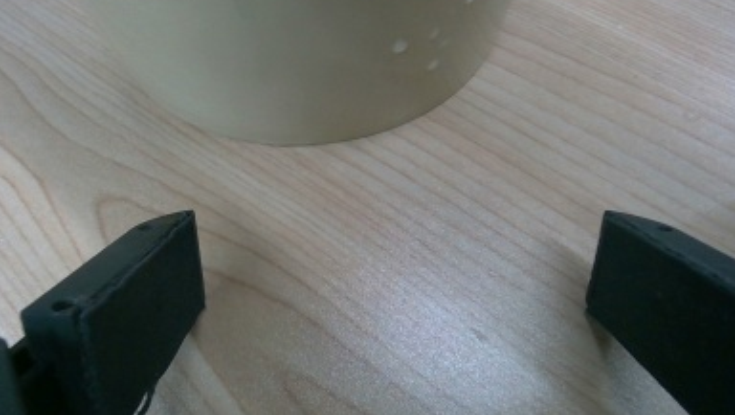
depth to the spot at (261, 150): 12 cm
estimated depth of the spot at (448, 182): 11 cm
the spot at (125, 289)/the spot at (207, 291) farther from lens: the spot at (207, 291)
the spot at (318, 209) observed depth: 11 cm
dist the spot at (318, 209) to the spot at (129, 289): 5 cm
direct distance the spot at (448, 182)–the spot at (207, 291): 7 cm
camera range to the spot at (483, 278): 10 cm
